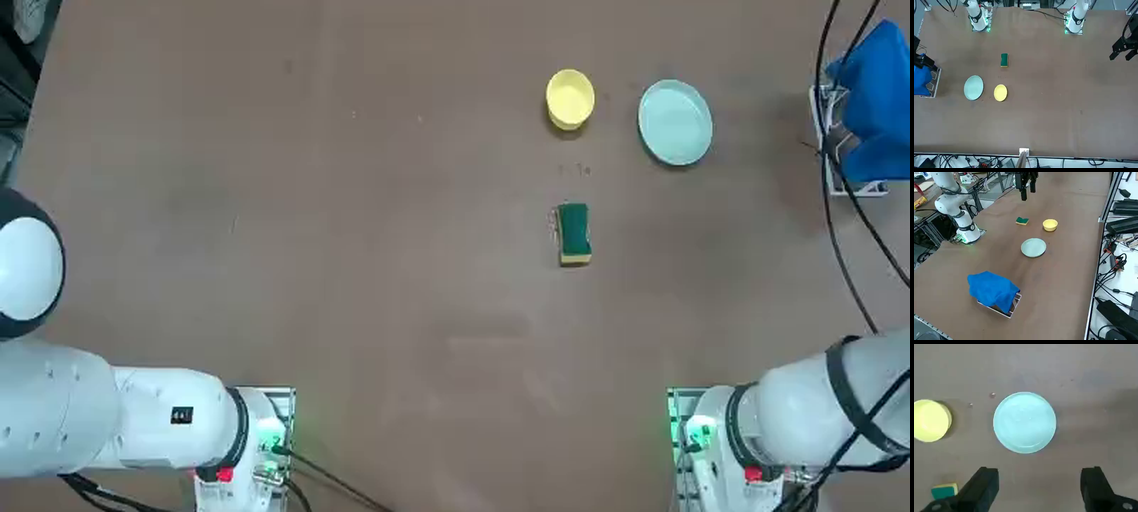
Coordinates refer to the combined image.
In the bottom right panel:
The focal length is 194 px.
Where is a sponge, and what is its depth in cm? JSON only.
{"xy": [944, 490], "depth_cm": 58.5}
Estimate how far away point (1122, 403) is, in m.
0.591
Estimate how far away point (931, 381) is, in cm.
56.1
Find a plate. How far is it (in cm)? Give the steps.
Pixel: (1025, 422)
Endpoints: (1002, 400), (1046, 445)
Apparent span = √((1046 - 1002)² + (445 - 400)²) = 63 px
Actual span ≈ 18.5 cm
Depth = focal length · actual span / apparent span = 194 · 18.5 / 63 = 57.0 cm
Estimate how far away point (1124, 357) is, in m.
0.571
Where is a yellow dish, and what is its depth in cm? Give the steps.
Pixel: (927, 420)
Endpoints: (928, 399), (928, 442)
Apparent span = 442 - 399 = 43 px
Actual span ≈ 12.1 cm
Depth = focal length · actual span / apparent span = 194 · 12.1 / 43 = 54.6 cm
